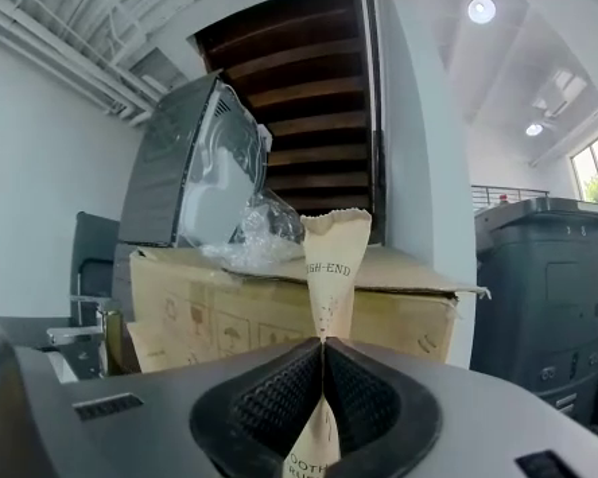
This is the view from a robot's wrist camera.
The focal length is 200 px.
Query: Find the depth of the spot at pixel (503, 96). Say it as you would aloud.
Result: One hundred seventy-one centimetres
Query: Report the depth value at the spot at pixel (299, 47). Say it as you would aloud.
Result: One hundred sixteen centimetres
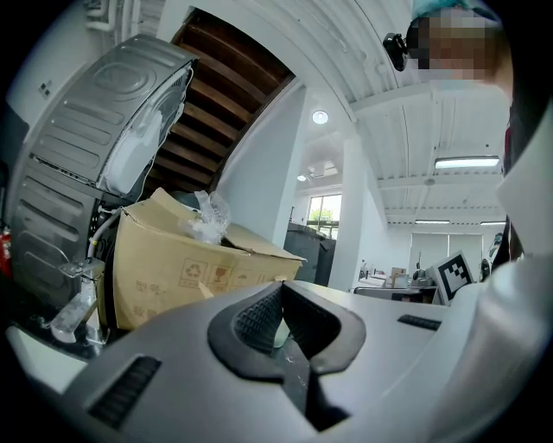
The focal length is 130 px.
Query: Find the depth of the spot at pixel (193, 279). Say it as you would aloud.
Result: Twenty-four centimetres
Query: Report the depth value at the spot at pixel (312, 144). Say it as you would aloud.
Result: Three hundred two centimetres
